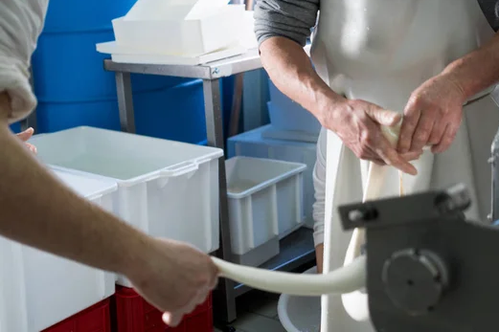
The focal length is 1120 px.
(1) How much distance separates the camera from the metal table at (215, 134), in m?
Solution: 3.935 m.
